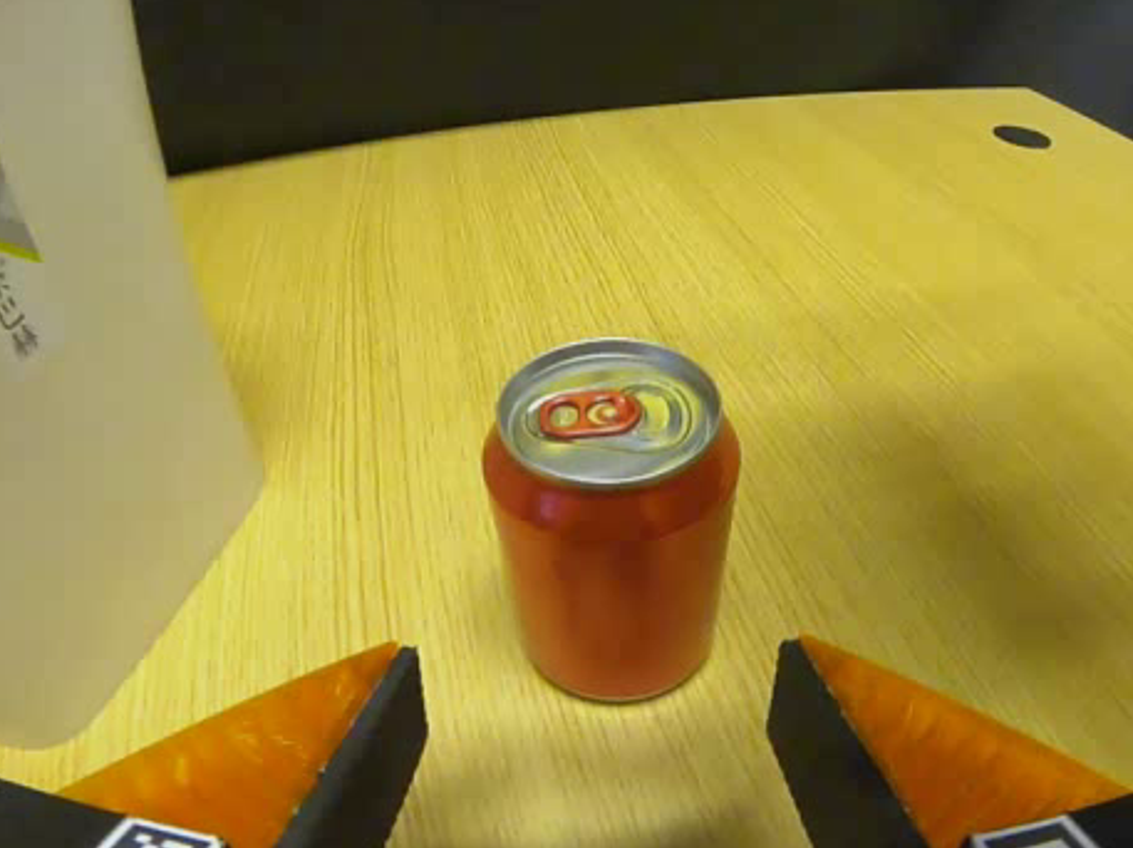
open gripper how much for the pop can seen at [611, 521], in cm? 5.2 centimetres
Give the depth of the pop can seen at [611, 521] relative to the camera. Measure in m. 0.158 metres
